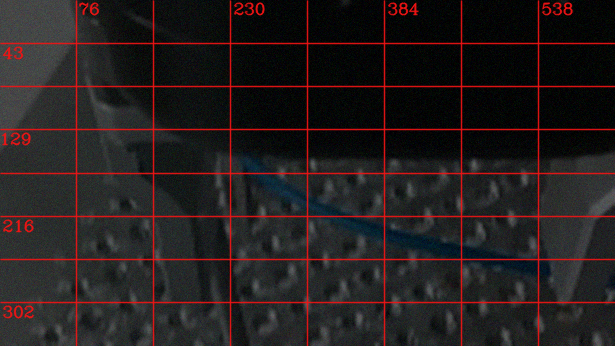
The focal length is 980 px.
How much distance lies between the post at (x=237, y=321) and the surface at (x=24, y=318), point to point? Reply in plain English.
My estimate is 3.7 in.
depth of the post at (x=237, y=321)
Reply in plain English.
12.1 in from the camera.
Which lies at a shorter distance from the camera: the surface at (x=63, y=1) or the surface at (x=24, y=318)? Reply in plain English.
That's the surface at (x=24, y=318).
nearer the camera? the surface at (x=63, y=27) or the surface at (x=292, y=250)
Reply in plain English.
Should be the surface at (x=292, y=250).
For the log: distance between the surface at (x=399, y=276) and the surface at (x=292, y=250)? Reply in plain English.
Best guess: 1.6 in.
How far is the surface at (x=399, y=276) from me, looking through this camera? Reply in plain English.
Looks like 14.1 in.
